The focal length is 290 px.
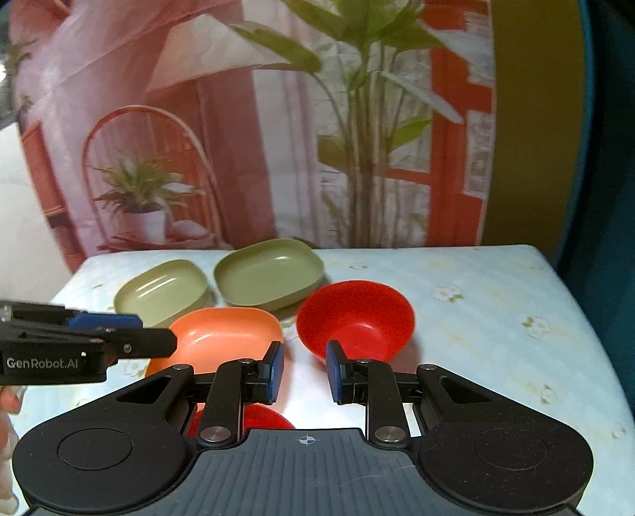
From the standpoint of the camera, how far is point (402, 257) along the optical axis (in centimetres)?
45.0

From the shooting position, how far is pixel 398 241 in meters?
0.516

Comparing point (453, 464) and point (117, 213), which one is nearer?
point (453, 464)

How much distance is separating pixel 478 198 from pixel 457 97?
176 mm

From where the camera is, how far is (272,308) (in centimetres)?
35.5

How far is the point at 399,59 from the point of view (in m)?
0.336

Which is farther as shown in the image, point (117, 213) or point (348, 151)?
point (117, 213)

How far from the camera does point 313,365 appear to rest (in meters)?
0.302

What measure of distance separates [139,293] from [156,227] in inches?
10.20

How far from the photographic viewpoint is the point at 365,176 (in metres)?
0.468

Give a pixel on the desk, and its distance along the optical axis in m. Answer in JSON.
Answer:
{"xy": [496, 318], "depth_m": 0.312}

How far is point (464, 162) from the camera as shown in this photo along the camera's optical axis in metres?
0.406

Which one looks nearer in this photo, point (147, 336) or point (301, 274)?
point (147, 336)

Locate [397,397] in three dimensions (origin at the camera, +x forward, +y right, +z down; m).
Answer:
(0.072, 0.025, 0.032)

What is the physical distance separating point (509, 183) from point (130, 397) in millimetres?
574

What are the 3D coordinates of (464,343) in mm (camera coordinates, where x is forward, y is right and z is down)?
(292, 180, 74)

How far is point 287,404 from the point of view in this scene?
0.268 m

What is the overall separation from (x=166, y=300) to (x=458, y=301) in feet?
1.344
